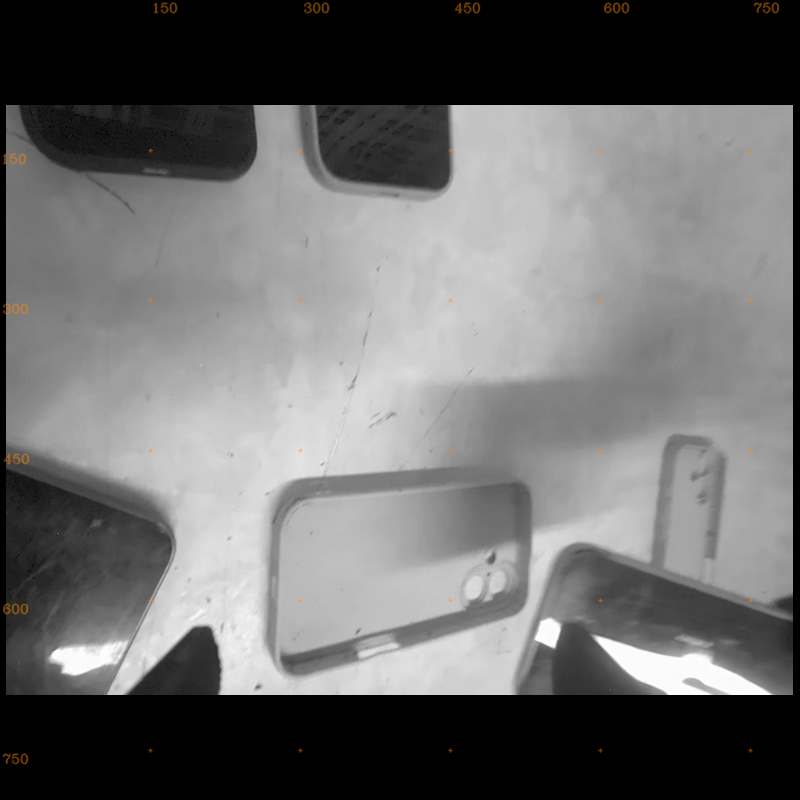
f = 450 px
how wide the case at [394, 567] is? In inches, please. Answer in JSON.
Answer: {"estimate_in": 3.3}
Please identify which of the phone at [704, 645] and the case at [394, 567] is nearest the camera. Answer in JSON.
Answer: {"estimate": "phone"}
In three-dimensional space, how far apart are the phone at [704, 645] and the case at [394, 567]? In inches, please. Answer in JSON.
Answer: {"estimate_in": 5.1}
